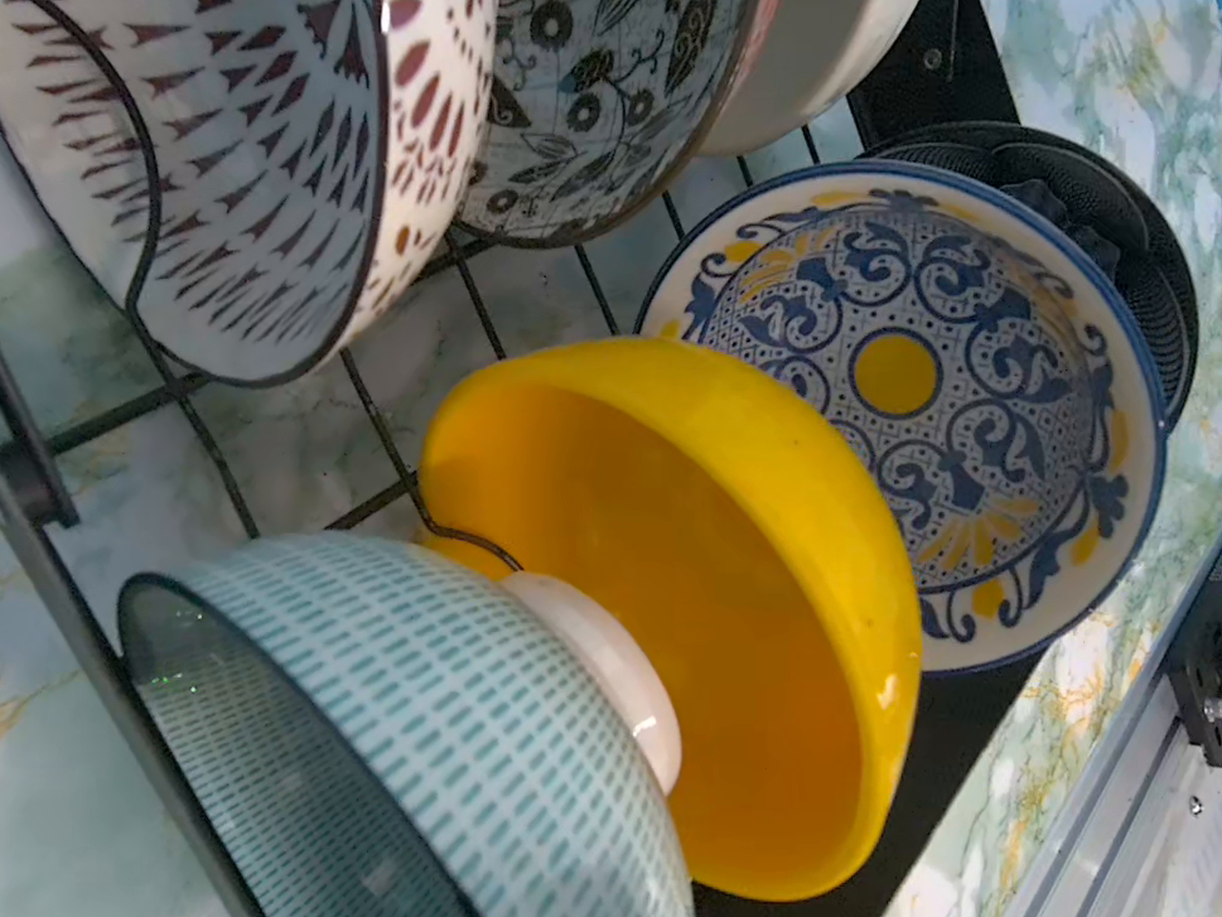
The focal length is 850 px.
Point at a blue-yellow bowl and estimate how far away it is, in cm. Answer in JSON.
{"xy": [994, 409], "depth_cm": 22.4}
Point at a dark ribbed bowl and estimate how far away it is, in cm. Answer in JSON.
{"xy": [1139, 227], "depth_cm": 21.0}
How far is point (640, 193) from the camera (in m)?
0.17
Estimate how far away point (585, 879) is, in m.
0.10
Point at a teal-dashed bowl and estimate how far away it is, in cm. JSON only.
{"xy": [419, 735], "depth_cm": 10.0}
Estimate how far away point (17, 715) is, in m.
0.16
